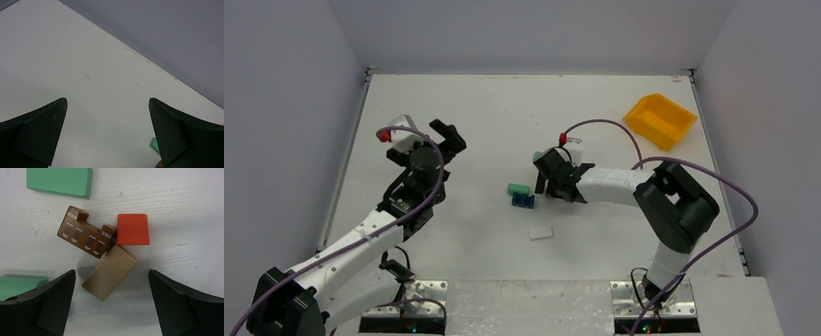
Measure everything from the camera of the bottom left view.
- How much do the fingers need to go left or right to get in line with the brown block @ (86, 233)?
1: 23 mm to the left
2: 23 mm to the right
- 1
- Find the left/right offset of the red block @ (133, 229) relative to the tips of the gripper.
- 18 mm to the right
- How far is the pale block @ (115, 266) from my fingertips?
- 14 mm
